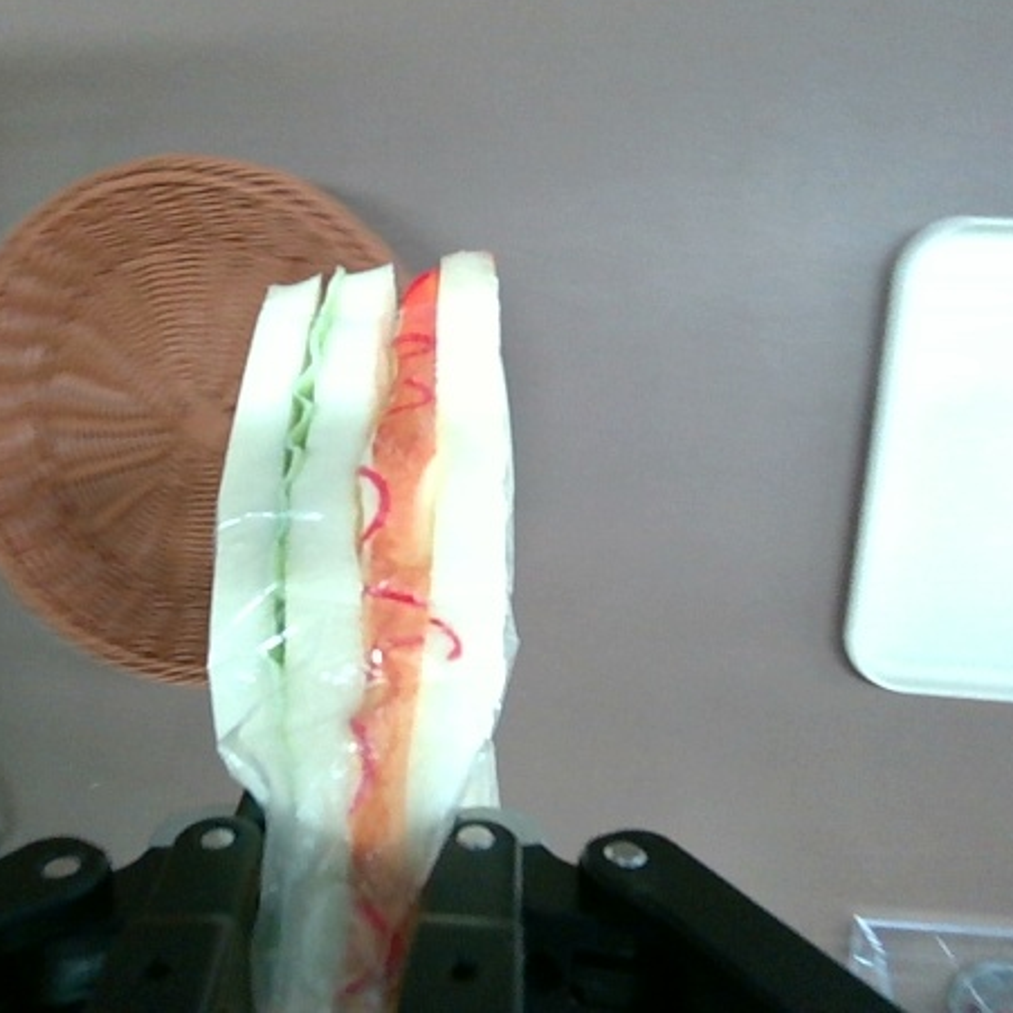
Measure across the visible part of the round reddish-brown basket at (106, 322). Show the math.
Actual size ≈ 27.9 cm
Edge pixels: (32, 608), (230, 160)
Apparent size = √((230 - 32)² + (608 - 160)²) = 490 px
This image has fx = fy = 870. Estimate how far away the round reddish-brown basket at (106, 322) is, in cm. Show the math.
Distance from the camera = focal length × actual size / apparent size = 870 × 27.9 / 490 = 49.5 cm
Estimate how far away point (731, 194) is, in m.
0.477
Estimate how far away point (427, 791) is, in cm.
11.7
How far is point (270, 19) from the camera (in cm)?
48.9
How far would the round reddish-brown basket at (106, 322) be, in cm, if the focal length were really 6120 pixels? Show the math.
Distance from the camera = focal length × actual size / apparent size = 6120 × 27.9 / 490 = 348.5 cm
